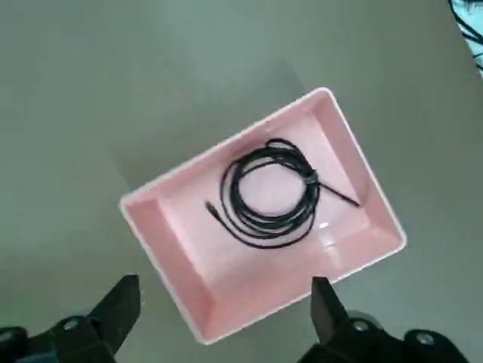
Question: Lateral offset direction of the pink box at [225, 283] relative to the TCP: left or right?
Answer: Left, as far as I can tell.

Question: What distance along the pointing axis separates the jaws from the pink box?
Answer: Approx. 34.4 cm.

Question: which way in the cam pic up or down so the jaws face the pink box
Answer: Down in the wrist-cam view.

